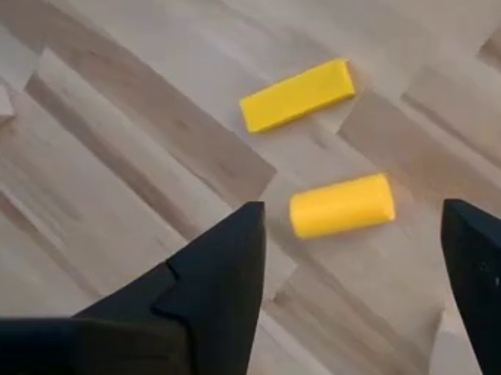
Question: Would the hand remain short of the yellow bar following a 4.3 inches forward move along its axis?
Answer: yes

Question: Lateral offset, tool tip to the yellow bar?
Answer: Close to 0.8 inches left.

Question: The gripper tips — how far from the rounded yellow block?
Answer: Distance is 7.2 inches.

